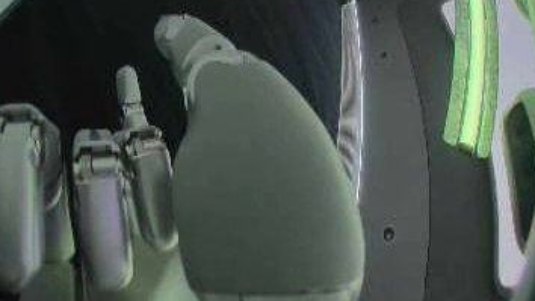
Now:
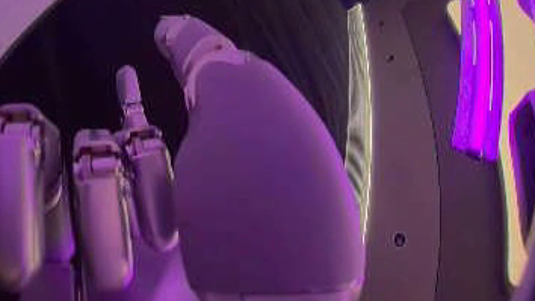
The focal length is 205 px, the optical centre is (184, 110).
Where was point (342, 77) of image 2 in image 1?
[334, 72]
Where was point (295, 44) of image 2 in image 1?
[288, 36]
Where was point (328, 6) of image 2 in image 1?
[322, 1]
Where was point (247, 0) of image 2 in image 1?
out of view
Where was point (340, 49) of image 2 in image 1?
[334, 44]
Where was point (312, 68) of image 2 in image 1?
[304, 61]
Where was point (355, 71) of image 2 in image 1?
[348, 67]
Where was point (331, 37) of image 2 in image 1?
[325, 31]
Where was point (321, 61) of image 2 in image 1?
[313, 54]
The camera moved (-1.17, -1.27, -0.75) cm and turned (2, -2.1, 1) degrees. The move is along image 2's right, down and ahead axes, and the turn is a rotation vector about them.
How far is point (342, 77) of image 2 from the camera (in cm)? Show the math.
Same point in image 1: (334, 72)
Lens distortion: too large to triangulate
Depth ≈ 181.8 cm
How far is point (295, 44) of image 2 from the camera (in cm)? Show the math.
Same point in image 1: (288, 36)
Lens distortion: too large to triangulate
Depth ≈ 128.0 cm
